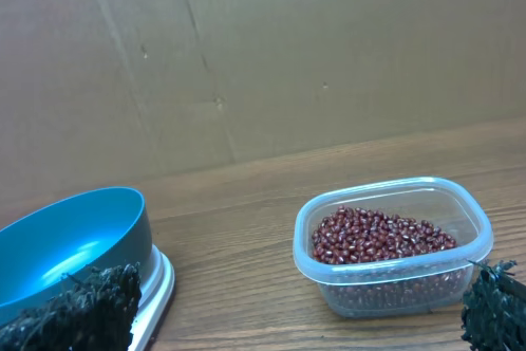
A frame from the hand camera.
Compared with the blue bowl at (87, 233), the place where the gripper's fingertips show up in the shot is lower.
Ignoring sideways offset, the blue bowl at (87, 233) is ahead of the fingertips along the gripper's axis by 0.247 meters.
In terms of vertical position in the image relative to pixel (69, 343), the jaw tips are further up.
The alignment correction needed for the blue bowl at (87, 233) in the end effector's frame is 0.257 meters left and 0.168 meters down.
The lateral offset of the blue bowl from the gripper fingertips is 0.257 meters left.
